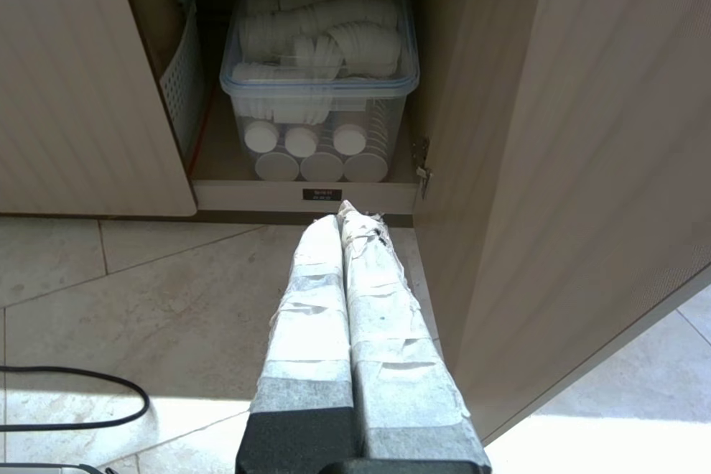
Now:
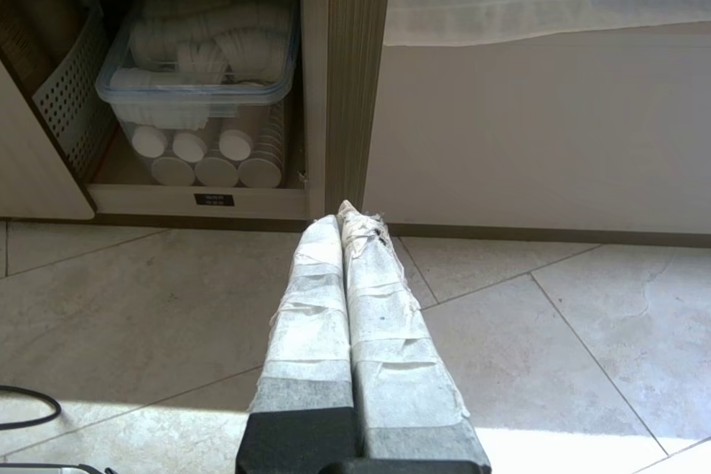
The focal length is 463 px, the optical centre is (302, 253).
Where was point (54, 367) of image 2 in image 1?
[172, 365]
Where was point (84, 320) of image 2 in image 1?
[194, 317]
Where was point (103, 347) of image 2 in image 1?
[218, 344]
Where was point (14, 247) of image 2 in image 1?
[109, 245]
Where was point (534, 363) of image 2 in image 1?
[654, 354]
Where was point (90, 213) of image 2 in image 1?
[192, 210]
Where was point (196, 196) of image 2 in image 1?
[304, 191]
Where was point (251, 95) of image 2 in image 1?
[378, 88]
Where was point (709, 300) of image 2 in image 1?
out of view
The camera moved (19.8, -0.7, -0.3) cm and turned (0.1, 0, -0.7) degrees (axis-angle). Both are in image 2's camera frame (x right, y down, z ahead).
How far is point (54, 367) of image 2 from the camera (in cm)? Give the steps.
Match in image 1: (172, 365)
Lens distortion: small
Without the rotation = (172, 365) rotated by (-0.1, 0, 0.7) degrees = (171, 364)
Parallax in x = 171 − 54 = 117 px
Pixels from centre = 171 − 302 = -131 px
Depth = (focal length × move right − pixels from centre × move ahead) ÷ parallax = (463 × 19.8 − (-131) × (-0.3)) ÷ 117 = (9167.4 − 39.3) ÷ 117 = 9128.1 ÷ 117 = 78.0 cm
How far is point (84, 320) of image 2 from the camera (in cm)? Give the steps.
Match in image 1: (194, 317)
Lens distortion: small
Without the rotation = (194, 317) rotated by (-0.1, 0, 0.7) degrees = (193, 316)
Parallax in x = 193 − 84 = 109 px
Pixels from centre = 193 − 302 = -109 px
Depth = (focal length × move right − pixels from centre × move ahead) ÷ parallax = (463 × 19.8 − (-109) × (-0.3)) ÷ 109 = (9167.4 − 32.7) ÷ 109 = 9134.7 ÷ 109 = 83.8 cm
